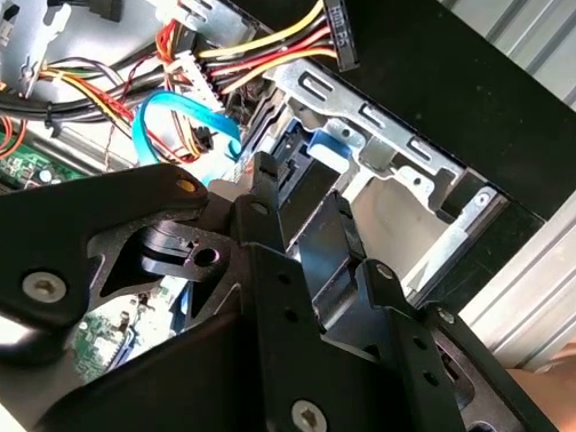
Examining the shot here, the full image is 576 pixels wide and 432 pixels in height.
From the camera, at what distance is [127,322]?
0.366 m

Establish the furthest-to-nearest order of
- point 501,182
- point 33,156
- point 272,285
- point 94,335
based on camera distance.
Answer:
point 94,335 > point 33,156 > point 501,182 > point 272,285

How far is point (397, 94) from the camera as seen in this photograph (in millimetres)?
153

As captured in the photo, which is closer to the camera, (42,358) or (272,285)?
(42,358)

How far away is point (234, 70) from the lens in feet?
0.480

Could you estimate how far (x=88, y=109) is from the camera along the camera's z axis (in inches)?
10.33

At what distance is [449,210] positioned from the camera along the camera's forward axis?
177 millimetres

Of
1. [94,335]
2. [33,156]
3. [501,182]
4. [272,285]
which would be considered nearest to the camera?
[272,285]

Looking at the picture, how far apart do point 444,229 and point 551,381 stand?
32.2cm

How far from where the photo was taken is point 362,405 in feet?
0.262

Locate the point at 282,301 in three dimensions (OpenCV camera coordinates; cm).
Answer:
(-0.1, 1.6, 8.5)

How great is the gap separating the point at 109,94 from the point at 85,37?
0.064 metres

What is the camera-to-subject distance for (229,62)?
145 millimetres

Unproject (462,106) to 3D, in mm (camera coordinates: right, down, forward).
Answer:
(59, -37, 157)

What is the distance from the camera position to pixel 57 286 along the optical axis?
0.067m

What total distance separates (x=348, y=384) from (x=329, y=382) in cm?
1.1

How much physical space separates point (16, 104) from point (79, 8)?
8.3cm

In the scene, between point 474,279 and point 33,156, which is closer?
point 474,279

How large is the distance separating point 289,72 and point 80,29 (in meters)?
0.207

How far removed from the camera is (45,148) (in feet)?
1.028

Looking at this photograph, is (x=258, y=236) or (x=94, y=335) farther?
(x=94, y=335)

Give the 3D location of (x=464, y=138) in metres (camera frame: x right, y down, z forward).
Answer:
(0.061, -0.027, 0.161)
